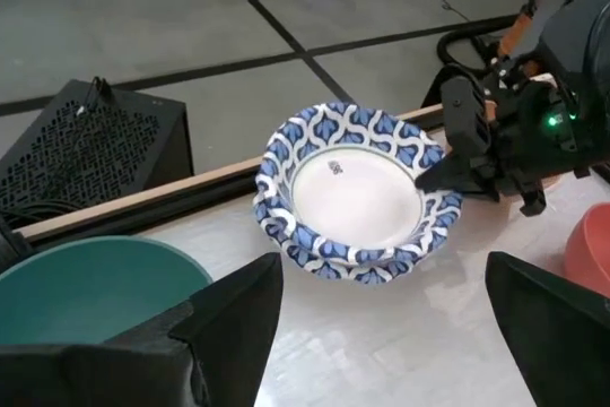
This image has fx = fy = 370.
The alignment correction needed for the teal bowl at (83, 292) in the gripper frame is 8.4 inches to the left and 3.9 inches down.
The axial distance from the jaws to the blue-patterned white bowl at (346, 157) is 11.7 inches.
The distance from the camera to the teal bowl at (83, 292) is 10.8 inches.
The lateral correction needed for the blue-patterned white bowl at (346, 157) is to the left.
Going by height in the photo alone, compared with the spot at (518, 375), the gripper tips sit higher.
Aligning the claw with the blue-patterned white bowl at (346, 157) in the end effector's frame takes 0.6 inches to the left and 1.3 inches down.
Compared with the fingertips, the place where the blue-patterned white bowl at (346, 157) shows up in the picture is higher.
